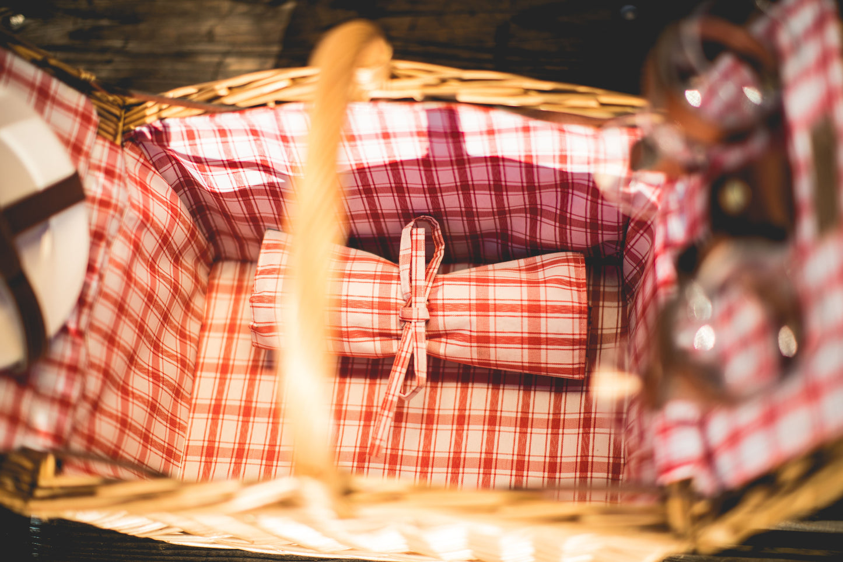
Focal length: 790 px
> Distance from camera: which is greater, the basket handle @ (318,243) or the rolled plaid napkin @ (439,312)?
The rolled plaid napkin
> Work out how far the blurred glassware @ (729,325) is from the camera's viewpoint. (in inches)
17.8 in
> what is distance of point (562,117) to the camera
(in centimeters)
52.8 cm
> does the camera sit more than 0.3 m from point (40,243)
Yes
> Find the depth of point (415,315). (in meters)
0.578 m
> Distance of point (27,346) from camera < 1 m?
Yes
